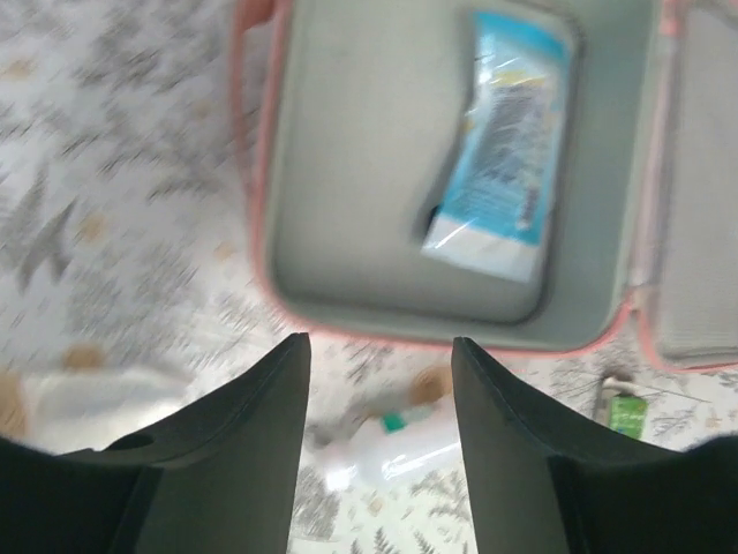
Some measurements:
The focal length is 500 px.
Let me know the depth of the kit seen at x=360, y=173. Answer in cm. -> 33.3 cm
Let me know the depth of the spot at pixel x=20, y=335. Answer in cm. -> 29.9 cm
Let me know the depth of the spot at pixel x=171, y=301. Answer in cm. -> 31.7 cm
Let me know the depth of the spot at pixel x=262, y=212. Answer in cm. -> 24.5 cm
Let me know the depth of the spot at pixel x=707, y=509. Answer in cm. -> 3.5 cm
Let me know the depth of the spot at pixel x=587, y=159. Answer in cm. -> 34.2 cm
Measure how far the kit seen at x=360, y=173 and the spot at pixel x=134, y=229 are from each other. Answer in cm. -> 14.6 cm
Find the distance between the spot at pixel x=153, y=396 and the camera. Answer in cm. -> 31.1 cm
